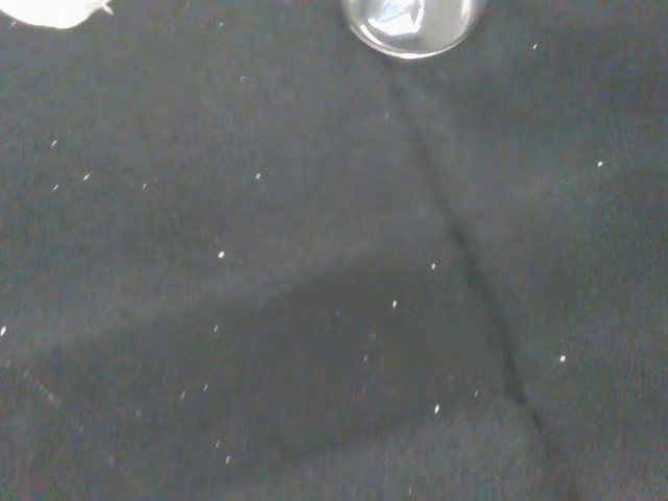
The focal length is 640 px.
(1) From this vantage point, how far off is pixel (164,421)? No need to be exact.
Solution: Approx. 9 inches
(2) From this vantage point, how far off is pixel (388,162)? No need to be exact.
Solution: Approx. 10 inches
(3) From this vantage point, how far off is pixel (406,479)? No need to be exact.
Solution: Approx. 9 inches
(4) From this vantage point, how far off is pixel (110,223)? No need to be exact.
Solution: Approx. 10 inches
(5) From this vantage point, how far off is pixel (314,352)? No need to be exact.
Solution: Approx. 9 inches
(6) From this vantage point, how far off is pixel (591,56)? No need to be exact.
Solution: Approx. 11 inches
